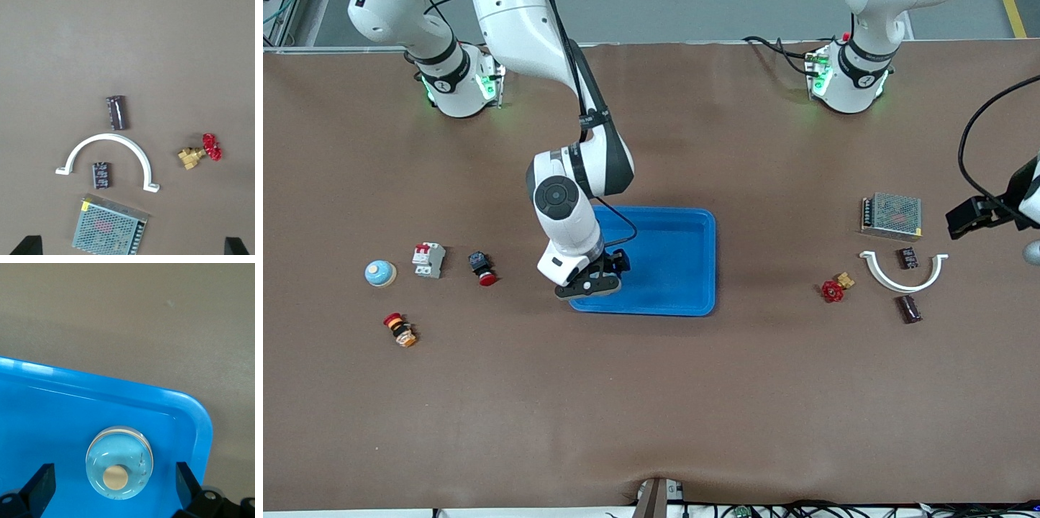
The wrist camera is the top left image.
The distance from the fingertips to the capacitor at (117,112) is 41.0 centimeters.
